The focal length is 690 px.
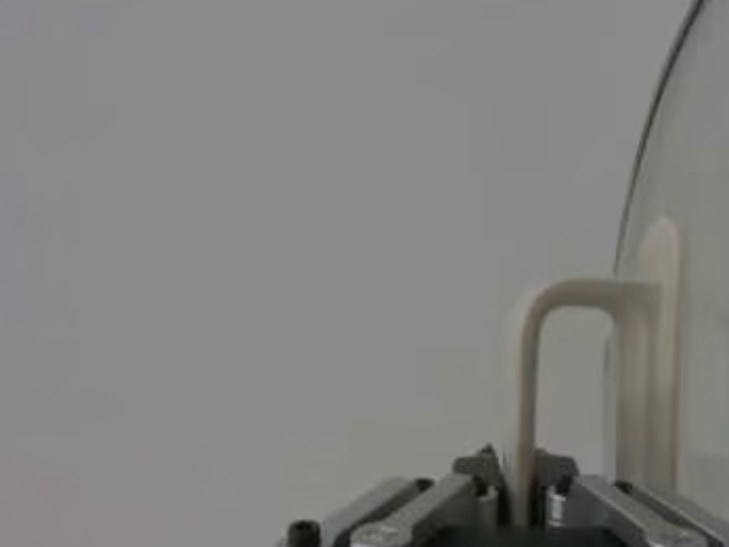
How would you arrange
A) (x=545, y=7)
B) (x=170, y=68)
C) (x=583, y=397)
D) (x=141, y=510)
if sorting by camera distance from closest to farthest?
(x=583, y=397)
(x=545, y=7)
(x=141, y=510)
(x=170, y=68)

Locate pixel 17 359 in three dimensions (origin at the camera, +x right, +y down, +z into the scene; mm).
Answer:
(-276, 70, 612)

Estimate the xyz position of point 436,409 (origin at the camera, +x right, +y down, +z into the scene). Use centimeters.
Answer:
(5.6, 10.3, 51.7)

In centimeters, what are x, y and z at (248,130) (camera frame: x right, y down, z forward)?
(-9.1, -11.6, 59.0)

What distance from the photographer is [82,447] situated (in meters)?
0.59

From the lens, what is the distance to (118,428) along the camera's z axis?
23.06 inches

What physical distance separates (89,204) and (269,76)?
183 mm

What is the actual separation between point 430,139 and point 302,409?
9.18 inches

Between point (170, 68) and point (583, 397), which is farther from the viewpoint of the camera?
point (170, 68)

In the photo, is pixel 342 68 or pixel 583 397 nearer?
pixel 583 397

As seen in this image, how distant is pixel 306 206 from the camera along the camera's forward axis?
569mm

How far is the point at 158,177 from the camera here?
605 mm

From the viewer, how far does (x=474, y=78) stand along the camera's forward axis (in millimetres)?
544

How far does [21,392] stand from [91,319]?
0.08 meters

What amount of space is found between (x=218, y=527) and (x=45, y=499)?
0.14 m

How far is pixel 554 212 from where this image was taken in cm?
51.3

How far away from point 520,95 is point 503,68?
2.6 centimetres

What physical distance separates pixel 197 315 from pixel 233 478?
13.2cm

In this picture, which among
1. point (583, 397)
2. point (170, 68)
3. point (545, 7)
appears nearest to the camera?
point (583, 397)

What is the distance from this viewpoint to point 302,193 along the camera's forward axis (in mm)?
571

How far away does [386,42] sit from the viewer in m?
0.57

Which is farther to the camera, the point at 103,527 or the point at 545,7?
the point at 103,527

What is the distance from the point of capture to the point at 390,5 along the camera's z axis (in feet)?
1.86
